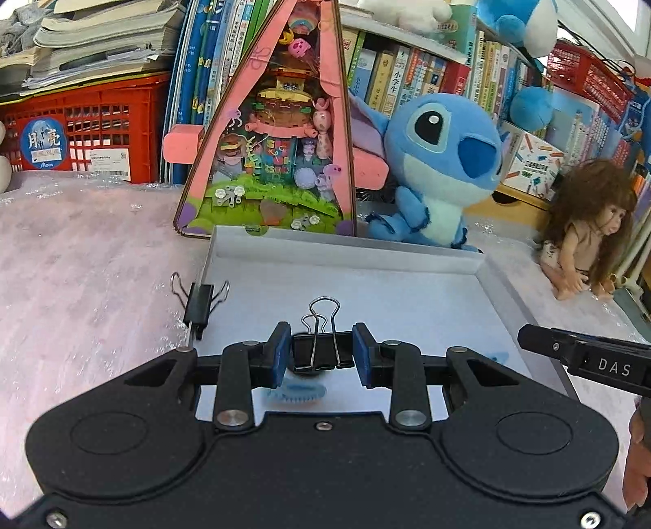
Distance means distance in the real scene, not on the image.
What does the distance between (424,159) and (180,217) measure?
0.786ft

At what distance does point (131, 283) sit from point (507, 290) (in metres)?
0.37

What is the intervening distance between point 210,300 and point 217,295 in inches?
1.55

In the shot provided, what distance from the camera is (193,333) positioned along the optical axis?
0.17 metres

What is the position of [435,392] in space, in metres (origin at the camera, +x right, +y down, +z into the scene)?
(0.084, 0.103, 0.202)

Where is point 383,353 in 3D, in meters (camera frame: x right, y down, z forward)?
(0.021, 0.033, 0.099)

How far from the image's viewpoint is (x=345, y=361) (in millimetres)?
148

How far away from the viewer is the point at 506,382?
2.79 inches

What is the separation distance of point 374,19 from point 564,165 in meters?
0.40

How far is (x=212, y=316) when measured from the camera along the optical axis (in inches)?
8.13

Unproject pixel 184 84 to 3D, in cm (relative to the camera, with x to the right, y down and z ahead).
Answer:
(-15.9, -19.7, 27.9)

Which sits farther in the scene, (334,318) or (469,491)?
(334,318)

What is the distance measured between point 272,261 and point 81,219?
0.22 m

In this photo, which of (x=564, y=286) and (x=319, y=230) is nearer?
(x=319, y=230)

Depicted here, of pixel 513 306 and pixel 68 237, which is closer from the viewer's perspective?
pixel 68 237

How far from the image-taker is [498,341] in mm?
260

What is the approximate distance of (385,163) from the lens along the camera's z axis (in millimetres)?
300

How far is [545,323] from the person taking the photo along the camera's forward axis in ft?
0.99

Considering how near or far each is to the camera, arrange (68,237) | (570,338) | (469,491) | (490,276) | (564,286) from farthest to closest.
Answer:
(564,286), (490,276), (68,237), (570,338), (469,491)

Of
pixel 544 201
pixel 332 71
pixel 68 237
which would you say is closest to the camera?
pixel 332 71

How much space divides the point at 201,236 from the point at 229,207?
40mm

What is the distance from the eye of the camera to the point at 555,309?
332 millimetres

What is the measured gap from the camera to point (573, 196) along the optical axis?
0.36m
